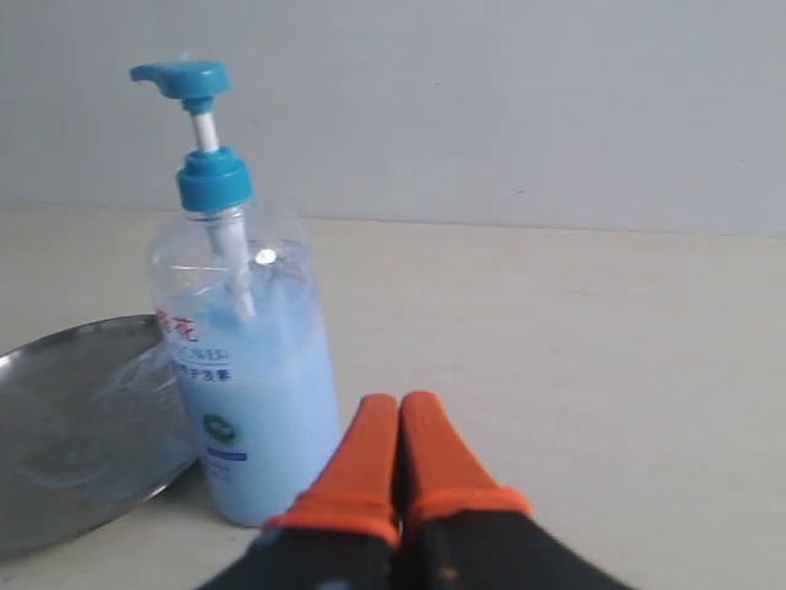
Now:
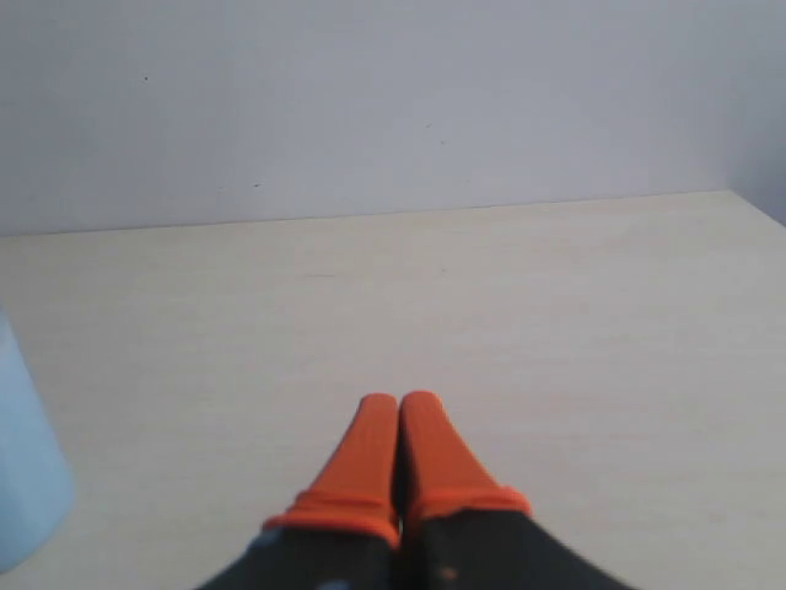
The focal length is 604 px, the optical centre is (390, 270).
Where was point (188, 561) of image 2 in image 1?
hidden
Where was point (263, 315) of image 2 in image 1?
[519, 328]
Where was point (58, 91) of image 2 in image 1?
[358, 95]
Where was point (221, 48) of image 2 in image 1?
[510, 58]
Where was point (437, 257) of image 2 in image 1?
[718, 294]
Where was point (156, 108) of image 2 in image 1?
[439, 114]
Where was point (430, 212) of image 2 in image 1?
[710, 239]
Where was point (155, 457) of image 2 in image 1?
hidden
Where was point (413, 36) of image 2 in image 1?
[724, 46]
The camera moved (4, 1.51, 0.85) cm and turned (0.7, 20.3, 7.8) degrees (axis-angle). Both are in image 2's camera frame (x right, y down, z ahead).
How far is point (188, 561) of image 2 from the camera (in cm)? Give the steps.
Same point in image 1: hidden, so can't triangulate
Estimated depth ≈ 32.0 cm
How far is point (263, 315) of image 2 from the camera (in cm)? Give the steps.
Same point in image 1: (519, 328)
Lens distortion: small
Corrected for the turn = (519, 328) rotated by (-0.7, -20.3, -7.8) degrees = (310, 331)
Disparity in x = 310 − 263 = 47 px
Pixels from centre = 310 − 390 = -80 px
Depth = (focal length × move right − pixels from centre × move ahead) / disparity = (604 × 4 − (-80) × 0.85) / 47 = (2416 − (-68)) / 47 = 2484 / 47 = 52.9 cm
